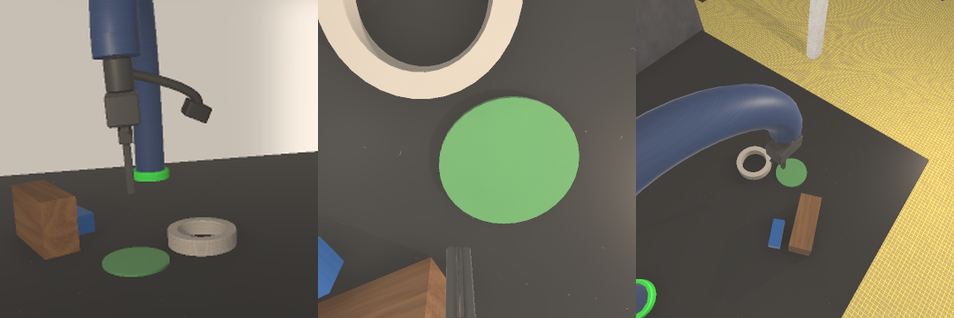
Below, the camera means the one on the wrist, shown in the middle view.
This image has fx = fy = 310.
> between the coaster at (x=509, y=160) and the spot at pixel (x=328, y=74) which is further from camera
coaster at (x=509, y=160)
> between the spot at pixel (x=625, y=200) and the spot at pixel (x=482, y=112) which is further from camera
spot at pixel (x=625, y=200)
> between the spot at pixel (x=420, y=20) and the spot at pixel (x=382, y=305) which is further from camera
spot at pixel (x=382, y=305)
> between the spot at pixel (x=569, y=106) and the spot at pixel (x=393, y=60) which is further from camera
spot at pixel (x=569, y=106)
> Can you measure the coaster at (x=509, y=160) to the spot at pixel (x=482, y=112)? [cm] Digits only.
3.9
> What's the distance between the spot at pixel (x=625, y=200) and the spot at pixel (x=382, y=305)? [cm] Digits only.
19.8
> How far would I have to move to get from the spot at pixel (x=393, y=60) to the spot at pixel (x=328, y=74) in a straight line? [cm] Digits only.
4.4
